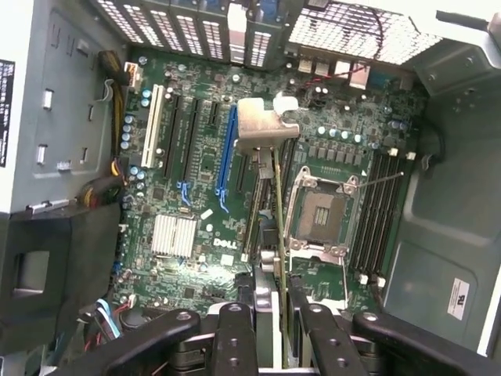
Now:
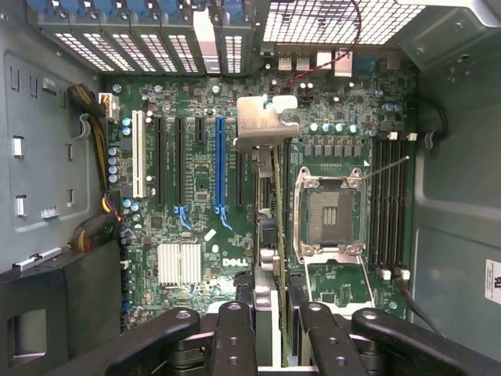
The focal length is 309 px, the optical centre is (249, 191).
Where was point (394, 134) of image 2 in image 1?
[395, 150]
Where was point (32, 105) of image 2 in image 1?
[66, 63]
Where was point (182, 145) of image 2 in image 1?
[195, 125]
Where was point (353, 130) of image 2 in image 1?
[357, 140]
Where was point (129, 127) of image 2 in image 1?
[148, 99]
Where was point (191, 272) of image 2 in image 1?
[183, 245]
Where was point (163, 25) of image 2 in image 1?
[200, 11]
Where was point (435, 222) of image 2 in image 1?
[417, 238]
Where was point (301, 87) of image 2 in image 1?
[316, 91]
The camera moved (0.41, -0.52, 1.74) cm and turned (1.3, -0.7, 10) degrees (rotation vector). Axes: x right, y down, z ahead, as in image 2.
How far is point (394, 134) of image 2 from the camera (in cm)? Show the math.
In image 1: (395, 150)
Lens distortion: small
With the camera's turn undone = (395, 150) rotated by (-1.3, 0.7, -10) degrees = (390, 132)
Parallax in x = 390 - 394 = -4 px, too small to triangulate
Depth by eye ~ 30.5 cm
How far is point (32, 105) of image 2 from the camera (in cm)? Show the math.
In image 1: (66, 63)
Lens distortion: small
With the camera's turn undone = (66, 63) rotated by (-1.3, 0.7, -10) degrees = (54, 105)
Parallax in x = 54 - 32 = 22 px
Pixels from centre = 54 - 249 = -195 px
Depth = (focal length * move right - pixels from centre * move ahead) / parallax = (309 * 0.41 - (-195) * 1.74) / 22 = (126.69 - (-339.3)) / 22 = 465.99 / 22 = 21.2 cm
